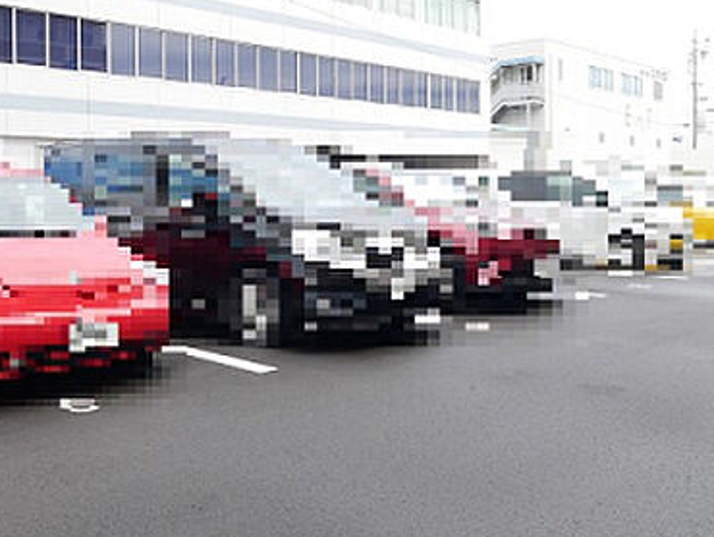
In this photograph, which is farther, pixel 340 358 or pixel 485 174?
pixel 485 174

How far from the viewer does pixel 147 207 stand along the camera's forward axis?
8007mm

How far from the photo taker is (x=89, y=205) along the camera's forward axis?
782cm

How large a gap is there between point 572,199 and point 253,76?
77.0ft

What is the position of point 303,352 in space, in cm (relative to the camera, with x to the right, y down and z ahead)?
(-43, 69, 739)

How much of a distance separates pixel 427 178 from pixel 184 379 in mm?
4682

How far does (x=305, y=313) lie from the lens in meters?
7.26

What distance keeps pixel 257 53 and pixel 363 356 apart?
28.9m

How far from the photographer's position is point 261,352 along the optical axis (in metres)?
7.36

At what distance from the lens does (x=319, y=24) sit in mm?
36642

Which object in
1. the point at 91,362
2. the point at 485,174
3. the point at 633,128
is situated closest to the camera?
the point at 91,362

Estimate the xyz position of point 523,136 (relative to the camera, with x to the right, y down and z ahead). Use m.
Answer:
(11.04, -8.74, 57.40)

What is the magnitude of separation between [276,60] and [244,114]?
286cm

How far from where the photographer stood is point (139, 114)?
30.7 m

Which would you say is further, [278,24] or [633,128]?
[633,128]

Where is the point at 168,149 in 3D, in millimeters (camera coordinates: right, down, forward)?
(-1697, -1079, 8055)

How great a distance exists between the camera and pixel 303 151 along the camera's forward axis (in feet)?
28.0

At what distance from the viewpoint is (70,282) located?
565 cm

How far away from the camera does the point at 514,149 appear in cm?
5227

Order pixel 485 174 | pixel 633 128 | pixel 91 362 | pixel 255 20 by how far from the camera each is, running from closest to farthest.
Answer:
1. pixel 91 362
2. pixel 485 174
3. pixel 255 20
4. pixel 633 128

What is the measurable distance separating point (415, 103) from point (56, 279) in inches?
1481

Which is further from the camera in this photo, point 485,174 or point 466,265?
point 485,174

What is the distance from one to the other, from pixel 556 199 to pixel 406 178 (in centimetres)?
385
